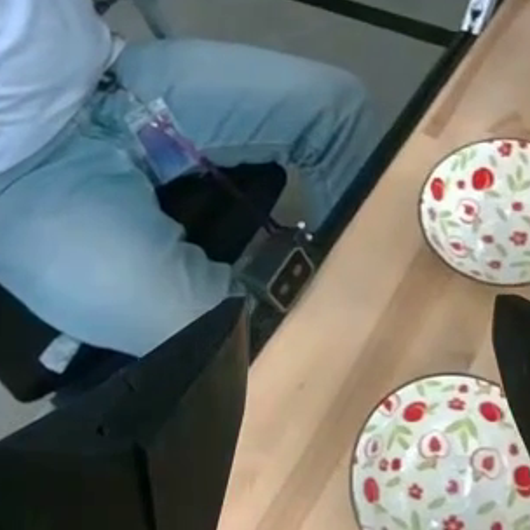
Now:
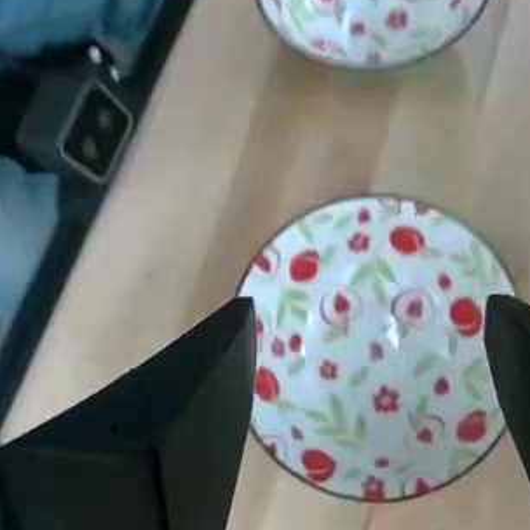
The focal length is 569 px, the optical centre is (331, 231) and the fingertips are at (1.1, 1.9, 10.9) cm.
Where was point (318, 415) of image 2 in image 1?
[401, 522]
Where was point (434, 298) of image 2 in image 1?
[504, 460]
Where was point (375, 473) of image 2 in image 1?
out of view
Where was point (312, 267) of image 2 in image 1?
[420, 413]
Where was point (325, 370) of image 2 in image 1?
[412, 490]
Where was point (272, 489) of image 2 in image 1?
out of view
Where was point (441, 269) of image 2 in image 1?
[512, 439]
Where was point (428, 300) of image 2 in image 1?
[498, 459]
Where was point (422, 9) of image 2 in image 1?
out of view
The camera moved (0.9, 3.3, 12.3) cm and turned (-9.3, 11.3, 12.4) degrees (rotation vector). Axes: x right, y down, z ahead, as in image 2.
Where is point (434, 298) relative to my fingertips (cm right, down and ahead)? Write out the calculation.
Same point in image 1: (504, 460)
Lens distortion: small
With the camera's turn undone = (504, 460) rotated by (9.3, -11.3, -12.4) degrees = (414, 325)
Disparity in y = 325 - 298 = 27 px
Pixels from centre = 325 - 231 = 94 px
Depth = (focal length * move down - pixels from centre * move ahead) / disparity = (569 * 3.3 - 94 * 12.3) / 27 = (1877.7 - 1156.2) / 27 = 721.5 / 27 = 26.7 cm
Right of the camera = (x - centre x) * depth / focal length = (434 - 331) * 26.7 / 569 = 4.8 cm
Down from the camera = (y - centre y) * depth / focal length = (298 - 231) * 26.7 / 569 = 3.1 cm
Offset = (right, down, depth) - fingertips = (4.8, 3.1, 26.7) - (1.1, 1.9, 10.9) = (3.7, 1.2, 15.8) cm
Between the fingers? no
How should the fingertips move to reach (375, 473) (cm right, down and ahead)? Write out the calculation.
Same point in image 1: out of view, so can't triangulate
Estimated depth: about 22.3 cm
Right of the camera = (x - centre x) * depth / focal length = (375 - 331) * 22.3 / 569 = 1.7 cm
Down from the camera = (y - centre y) * depth / focal length = (473 - 231) * 22.3 / 569 = 9.5 cm
Offset = (right, down, depth) - fingertips = (1.7, 9.5, 22.3) - (1.1, 1.9, 10.9) = (0.6, 7.6, 11.4) cm
Between the fingers? no
